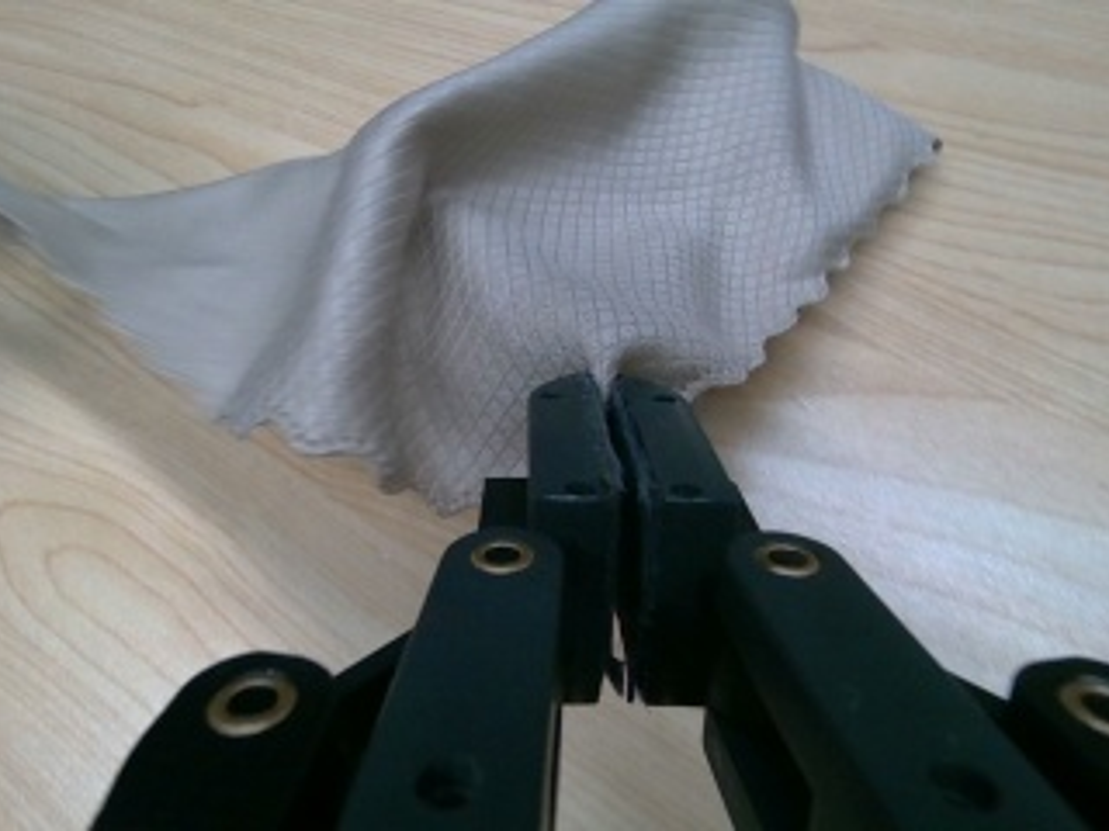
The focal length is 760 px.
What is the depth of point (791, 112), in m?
0.173
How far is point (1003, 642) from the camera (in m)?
0.133
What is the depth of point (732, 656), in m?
0.074
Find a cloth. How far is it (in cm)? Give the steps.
Pixel: (594, 212)
Opposite edges: (135, 345), (918, 164)
Size in the image = sqrt((918 - 135)**2 + (345 - 164)**2) = 804 px
True size ~ 19.0 cm
Depth = focal length * true size / size in the image = 760 * 19.0 / 804 = 18.0 cm
